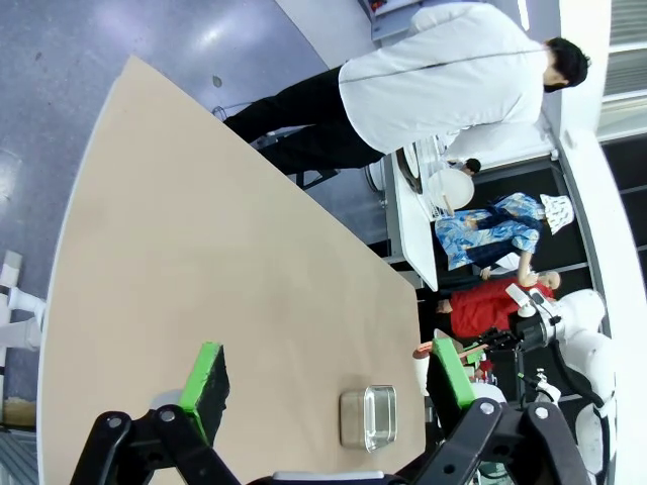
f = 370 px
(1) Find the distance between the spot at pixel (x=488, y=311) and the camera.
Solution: 82.3 inches
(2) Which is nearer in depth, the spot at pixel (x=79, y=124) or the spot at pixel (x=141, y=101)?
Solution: the spot at pixel (x=141, y=101)
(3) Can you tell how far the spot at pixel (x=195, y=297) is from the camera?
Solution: 15.5 inches
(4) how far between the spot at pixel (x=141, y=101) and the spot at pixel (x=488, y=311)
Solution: 86.4 inches
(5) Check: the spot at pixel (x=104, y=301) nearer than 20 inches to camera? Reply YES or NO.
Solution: YES
